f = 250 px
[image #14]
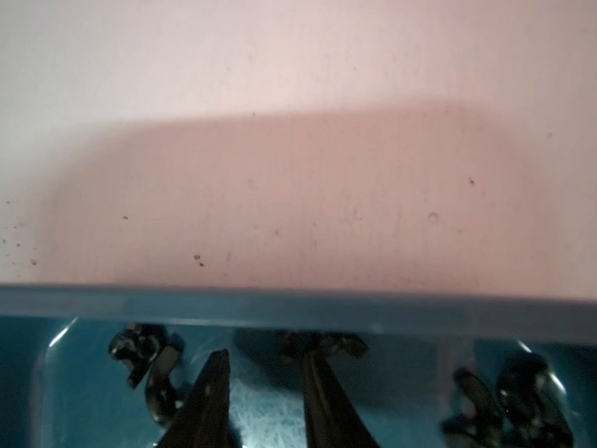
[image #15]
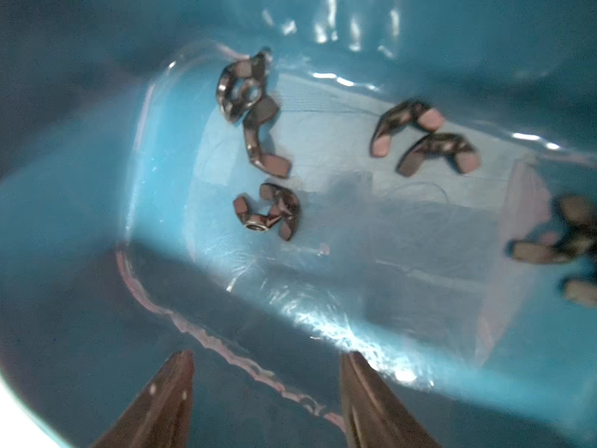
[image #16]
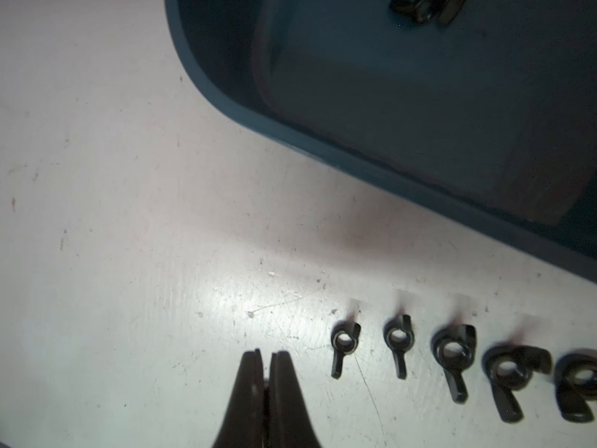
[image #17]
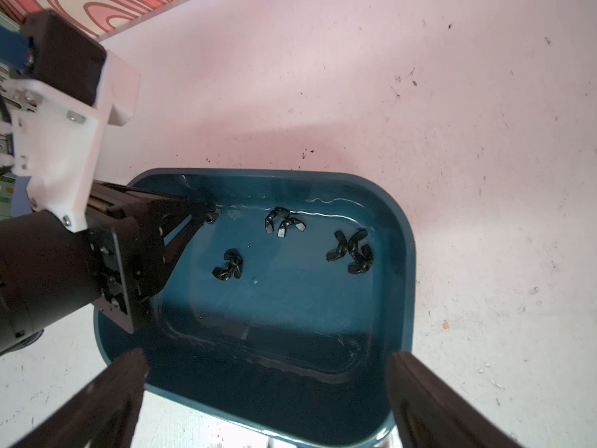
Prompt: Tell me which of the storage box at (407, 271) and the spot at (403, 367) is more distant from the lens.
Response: storage box at (407, 271)

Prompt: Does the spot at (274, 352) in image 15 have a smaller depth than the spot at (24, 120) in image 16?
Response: yes

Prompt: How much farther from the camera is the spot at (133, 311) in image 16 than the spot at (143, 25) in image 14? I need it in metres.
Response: 0.066

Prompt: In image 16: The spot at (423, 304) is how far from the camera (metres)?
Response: 0.156

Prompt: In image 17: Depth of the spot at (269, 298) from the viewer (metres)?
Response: 0.241

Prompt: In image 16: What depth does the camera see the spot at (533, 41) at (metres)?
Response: 0.134

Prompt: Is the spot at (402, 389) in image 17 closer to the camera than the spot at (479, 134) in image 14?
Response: yes

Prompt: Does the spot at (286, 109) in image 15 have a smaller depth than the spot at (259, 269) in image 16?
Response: yes

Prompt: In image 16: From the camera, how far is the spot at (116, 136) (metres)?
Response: 0.169

